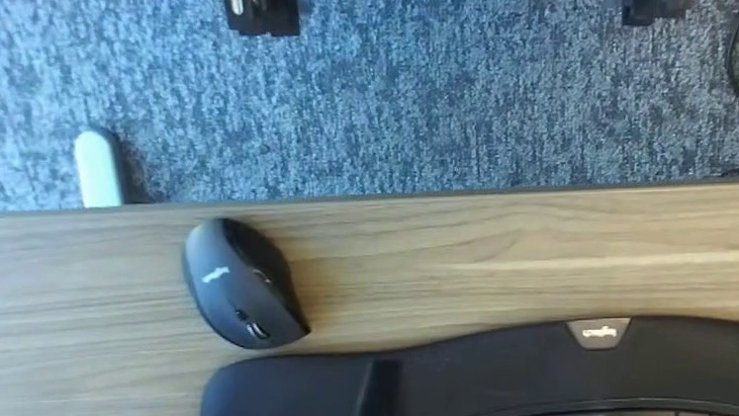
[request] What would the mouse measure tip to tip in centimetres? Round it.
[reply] 10
